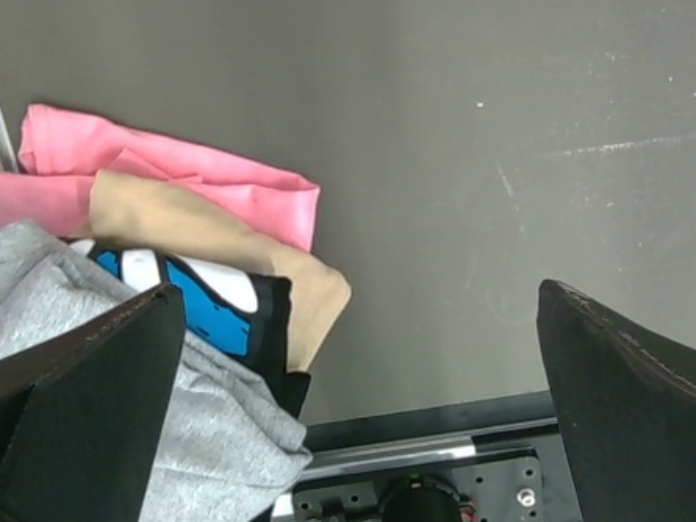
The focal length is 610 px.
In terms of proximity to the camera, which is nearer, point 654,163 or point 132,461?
point 132,461

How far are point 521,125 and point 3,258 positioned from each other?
0.328 m

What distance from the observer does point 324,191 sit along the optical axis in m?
0.422

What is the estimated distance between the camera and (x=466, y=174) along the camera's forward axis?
0.421 m

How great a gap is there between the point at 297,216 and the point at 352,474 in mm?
227

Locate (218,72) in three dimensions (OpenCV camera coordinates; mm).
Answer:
(-85, -124, 393)

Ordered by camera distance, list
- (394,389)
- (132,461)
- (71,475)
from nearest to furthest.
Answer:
(71,475)
(132,461)
(394,389)

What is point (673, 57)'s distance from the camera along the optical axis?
39.6 cm

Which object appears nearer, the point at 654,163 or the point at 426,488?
the point at 654,163

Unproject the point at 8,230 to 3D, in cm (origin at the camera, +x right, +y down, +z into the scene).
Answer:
(-18.4, -1.7, 33.1)

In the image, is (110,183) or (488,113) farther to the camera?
(488,113)

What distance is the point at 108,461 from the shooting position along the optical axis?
10.9 centimetres

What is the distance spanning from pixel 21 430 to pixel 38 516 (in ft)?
0.046

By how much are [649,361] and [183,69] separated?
1.194 feet

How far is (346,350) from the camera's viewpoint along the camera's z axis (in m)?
0.465

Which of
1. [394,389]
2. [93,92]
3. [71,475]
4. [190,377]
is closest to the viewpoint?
[71,475]

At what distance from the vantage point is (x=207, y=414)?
0.350 meters

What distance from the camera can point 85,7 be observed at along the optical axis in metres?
0.378

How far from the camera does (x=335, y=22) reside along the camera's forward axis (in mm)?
385

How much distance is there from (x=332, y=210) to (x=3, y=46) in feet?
0.784

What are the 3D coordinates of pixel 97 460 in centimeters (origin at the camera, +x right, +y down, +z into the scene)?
(-4.2, 3.3, 10.5)

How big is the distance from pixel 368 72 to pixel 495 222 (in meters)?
0.138

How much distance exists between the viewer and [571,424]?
125 mm
